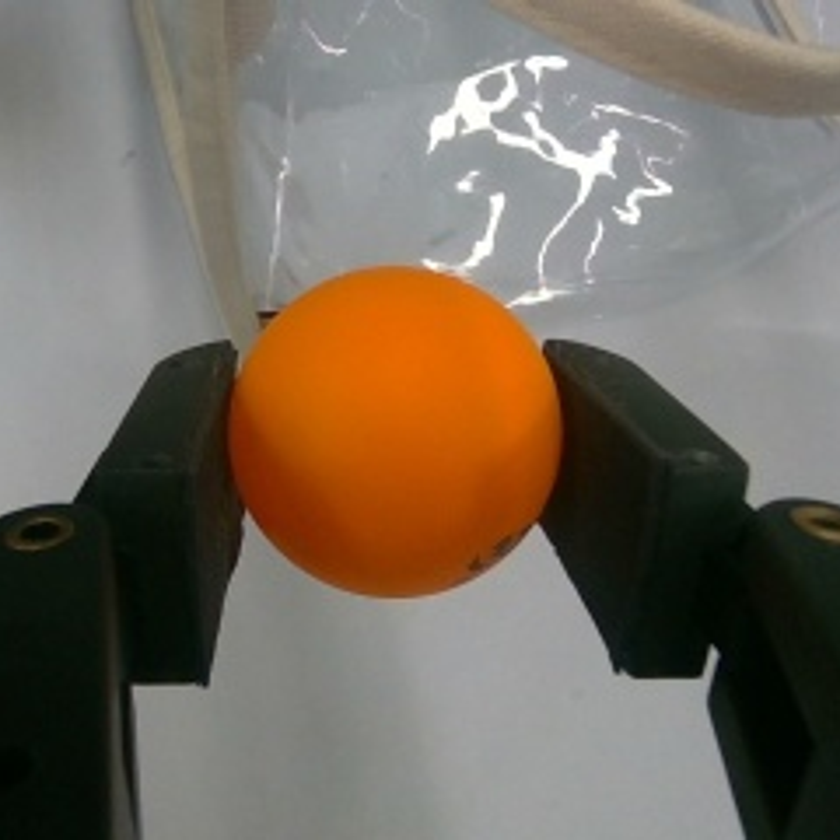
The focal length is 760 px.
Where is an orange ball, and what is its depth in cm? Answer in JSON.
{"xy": [397, 453], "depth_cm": 8.7}
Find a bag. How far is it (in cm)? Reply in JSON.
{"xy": [572, 159], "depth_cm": 29.8}
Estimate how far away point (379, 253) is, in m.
0.301
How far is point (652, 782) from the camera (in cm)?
25.0
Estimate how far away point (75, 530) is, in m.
0.074
